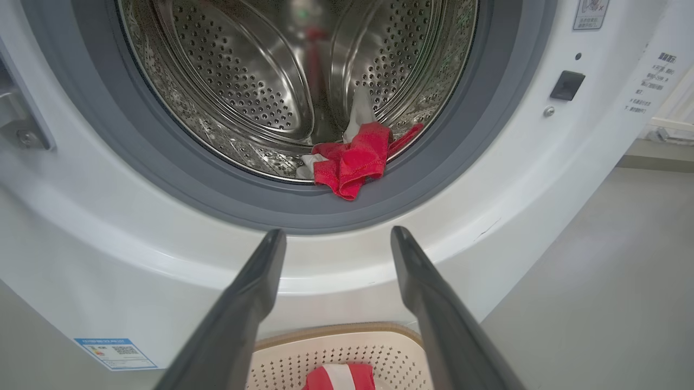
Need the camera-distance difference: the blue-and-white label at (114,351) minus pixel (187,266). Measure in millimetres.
Around 70mm deeper.
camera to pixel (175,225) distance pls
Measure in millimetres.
Approximately 231mm.
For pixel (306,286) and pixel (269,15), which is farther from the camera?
It's pixel (269,15).
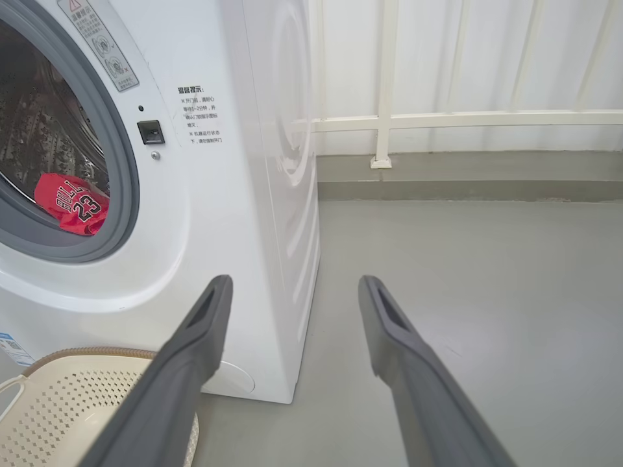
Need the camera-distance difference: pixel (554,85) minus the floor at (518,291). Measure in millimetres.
Around 342mm deeper.
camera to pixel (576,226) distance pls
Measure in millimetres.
Approximately 912mm.
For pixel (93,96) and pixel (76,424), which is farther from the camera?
It's pixel (76,424).
